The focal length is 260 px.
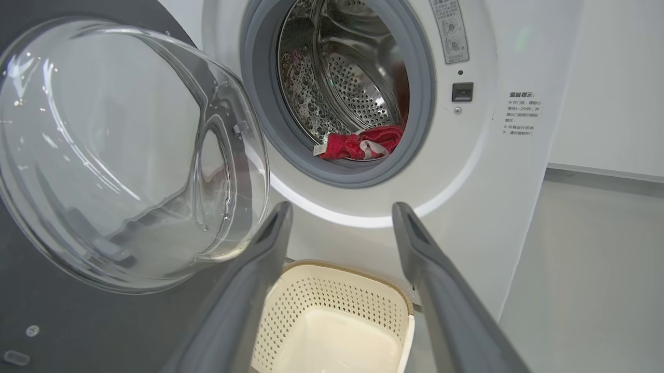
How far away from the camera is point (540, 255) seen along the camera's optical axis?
59.5 centimetres

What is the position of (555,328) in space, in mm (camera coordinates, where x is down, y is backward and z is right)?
(273, -461, 428)

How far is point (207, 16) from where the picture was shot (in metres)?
0.39

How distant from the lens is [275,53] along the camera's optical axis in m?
0.45

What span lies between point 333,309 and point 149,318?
0.40 m

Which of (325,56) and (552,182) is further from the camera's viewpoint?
(552,182)

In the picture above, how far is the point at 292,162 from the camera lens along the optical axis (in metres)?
0.49

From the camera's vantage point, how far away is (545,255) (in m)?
0.59

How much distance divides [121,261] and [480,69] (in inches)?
14.68

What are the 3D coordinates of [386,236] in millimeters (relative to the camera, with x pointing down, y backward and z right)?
(90, -443, 99)

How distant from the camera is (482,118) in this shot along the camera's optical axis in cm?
27.8

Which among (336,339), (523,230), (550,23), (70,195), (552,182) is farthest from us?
(552,182)

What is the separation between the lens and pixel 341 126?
763 mm

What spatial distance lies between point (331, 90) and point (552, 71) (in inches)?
23.22

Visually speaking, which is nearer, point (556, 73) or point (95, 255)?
point (95, 255)

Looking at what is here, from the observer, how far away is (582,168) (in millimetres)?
716

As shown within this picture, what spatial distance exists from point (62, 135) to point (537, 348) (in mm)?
704

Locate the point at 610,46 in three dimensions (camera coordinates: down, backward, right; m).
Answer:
(-0.315, -0.540, 0.641)

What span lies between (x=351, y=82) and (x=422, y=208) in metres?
0.48

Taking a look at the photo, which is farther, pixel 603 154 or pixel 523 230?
pixel 603 154

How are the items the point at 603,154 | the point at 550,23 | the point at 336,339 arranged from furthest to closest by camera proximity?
1. the point at 603,154
2. the point at 336,339
3. the point at 550,23

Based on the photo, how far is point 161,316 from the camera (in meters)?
0.25

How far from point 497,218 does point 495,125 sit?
0.13 meters
